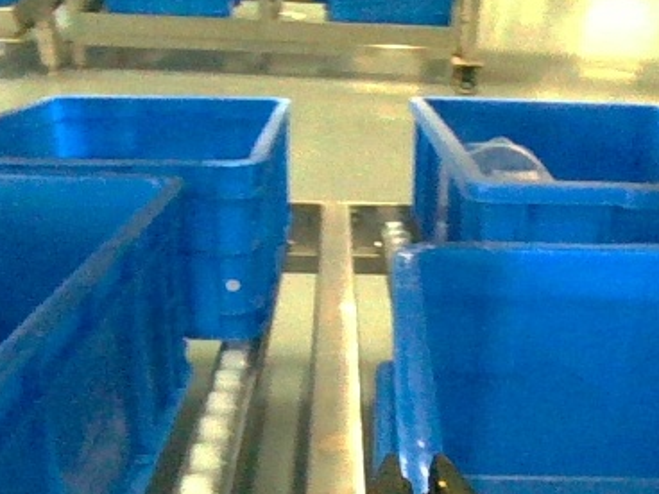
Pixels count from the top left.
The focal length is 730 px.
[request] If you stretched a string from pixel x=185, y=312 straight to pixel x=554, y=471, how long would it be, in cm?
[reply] In the real scene, pixel x=185, y=312 and pixel x=554, y=471 are separated by 32.1 cm, point to point.
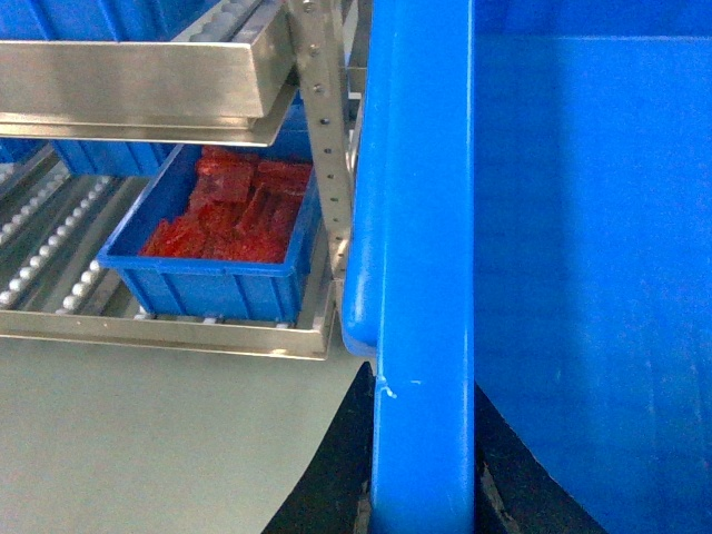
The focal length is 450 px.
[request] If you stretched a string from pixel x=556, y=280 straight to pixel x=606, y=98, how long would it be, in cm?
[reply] In the real scene, pixel x=556, y=280 and pixel x=606, y=98 are separated by 11.3 cm, point to point.
